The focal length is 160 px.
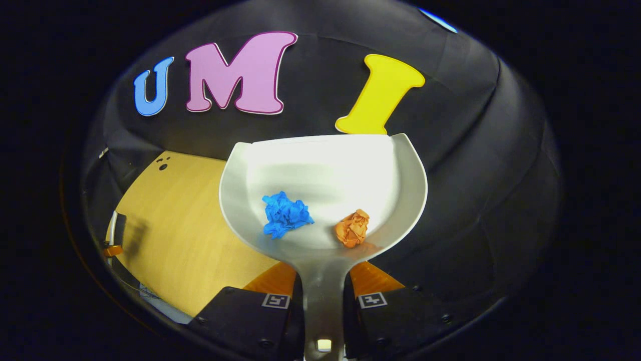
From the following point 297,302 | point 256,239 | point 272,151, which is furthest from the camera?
point 272,151

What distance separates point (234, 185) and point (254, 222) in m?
0.048

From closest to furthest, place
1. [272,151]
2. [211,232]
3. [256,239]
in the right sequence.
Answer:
[256,239], [272,151], [211,232]

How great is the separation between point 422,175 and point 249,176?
178 millimetres

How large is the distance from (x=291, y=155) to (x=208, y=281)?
32.7 cm

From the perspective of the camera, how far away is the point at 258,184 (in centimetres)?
16.3

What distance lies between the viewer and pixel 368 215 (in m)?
0.141

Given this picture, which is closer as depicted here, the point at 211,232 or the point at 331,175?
the point at 331,175

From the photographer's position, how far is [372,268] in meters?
0.099

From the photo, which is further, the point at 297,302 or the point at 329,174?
the point at 329,174

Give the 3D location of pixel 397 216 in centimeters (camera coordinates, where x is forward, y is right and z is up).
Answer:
(12.9, 6.8, -3.3)

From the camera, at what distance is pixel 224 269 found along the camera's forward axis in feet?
0.768

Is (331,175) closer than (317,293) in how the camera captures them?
No

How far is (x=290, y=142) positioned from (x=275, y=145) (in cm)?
1.9

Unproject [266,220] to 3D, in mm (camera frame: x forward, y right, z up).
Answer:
(149, -54, -40)

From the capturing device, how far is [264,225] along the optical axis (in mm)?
145

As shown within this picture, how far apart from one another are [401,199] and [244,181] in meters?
0.164

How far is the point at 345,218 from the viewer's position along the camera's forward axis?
0.142 meters

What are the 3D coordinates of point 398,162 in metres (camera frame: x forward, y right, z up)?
(0.156, 0.082, 0.026)

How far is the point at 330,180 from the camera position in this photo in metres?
0.159

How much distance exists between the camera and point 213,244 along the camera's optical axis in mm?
265

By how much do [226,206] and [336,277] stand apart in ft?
0.366

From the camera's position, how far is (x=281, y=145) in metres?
0.173
